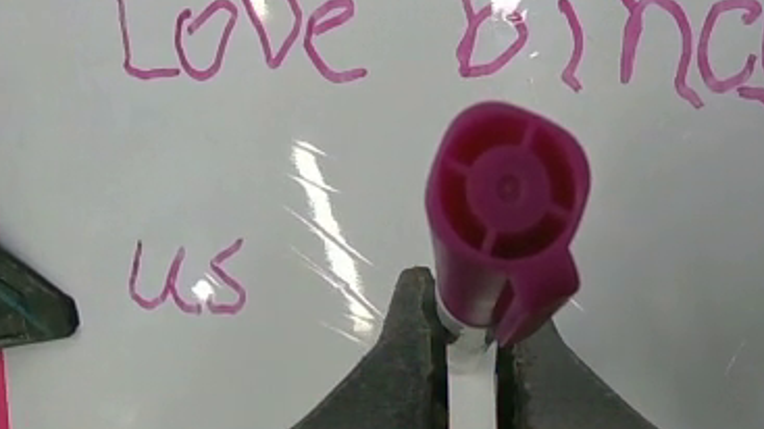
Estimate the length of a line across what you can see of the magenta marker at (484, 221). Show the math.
Real size ≈ 1.1 cm
Edges: (429, 217), (575, 230)
Size in pixels = √((575 − 429)² + (230 − 217)²) = 147 px
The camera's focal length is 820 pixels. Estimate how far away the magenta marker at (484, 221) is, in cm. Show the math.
Depth = focal length × real size ÷ size in pixels = 820 × 1.1 ÷ 147 = 6.1 cm
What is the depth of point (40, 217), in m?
0.279
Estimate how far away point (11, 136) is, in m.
0.277
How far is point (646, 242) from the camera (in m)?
0.191
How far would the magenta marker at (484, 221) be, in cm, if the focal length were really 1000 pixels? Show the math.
Depth = focal length × real size ÷ size in pixels = 1000 × 1.1 ÷ 147 = 7.5 cm
